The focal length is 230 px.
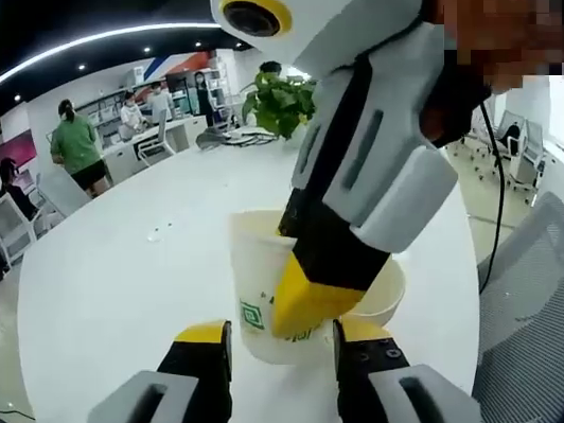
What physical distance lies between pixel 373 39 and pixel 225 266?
0.34 m

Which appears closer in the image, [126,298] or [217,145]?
[126,298]

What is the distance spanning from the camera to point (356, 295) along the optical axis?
7.4cm

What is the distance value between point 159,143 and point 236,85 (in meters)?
4.54

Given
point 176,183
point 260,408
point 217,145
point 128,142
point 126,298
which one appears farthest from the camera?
point 128,142

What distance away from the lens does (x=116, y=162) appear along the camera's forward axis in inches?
82.75

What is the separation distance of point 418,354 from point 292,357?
18.0 cm

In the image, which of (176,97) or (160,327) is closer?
(160,327)

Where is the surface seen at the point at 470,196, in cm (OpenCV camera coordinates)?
(208.3, -18.0, 182.4)

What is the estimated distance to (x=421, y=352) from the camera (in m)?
0.18

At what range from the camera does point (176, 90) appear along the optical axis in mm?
3317

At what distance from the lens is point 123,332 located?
23.0 cm

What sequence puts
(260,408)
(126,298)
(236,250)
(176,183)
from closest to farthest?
(236,250) → (260,408) → (126,298) → (176,183)

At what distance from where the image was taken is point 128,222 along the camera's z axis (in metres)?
0.50

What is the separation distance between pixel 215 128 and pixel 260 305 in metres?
1.08

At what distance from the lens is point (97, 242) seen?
16.96 inches

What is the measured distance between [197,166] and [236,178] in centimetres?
25.1

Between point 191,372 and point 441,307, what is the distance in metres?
0.30

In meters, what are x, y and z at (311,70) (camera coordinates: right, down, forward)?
(0.014, -0.069, 0.094)

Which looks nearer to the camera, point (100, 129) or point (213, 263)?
point (213, 263)

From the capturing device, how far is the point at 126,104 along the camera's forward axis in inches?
137.13

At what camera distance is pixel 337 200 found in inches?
2.63

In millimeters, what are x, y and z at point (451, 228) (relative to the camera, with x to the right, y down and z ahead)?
(330, 31, 345)
